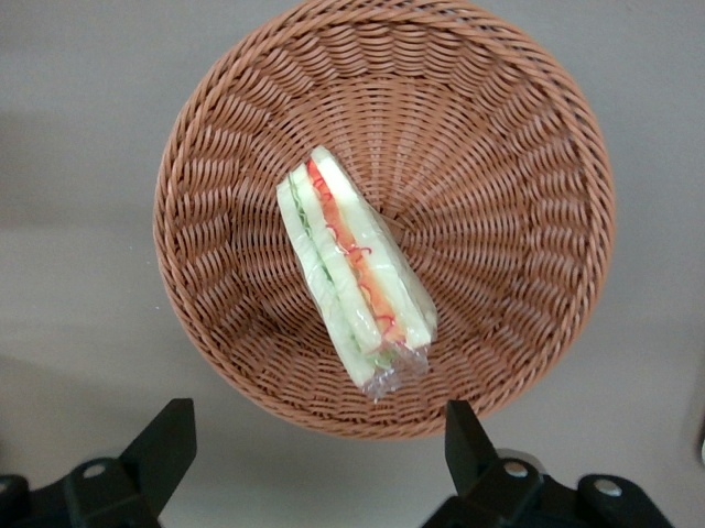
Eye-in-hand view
How far in front of the end effector tip, along its axis, is the basket at <495, 165>? Round it.
15 cm
Is the fingertip distance to the sandwich at <354, 270> shorter than 20 cm? True or false?
True
The basket at <495, 165> sideways from the fingers: how far? Round it.
11 cm right
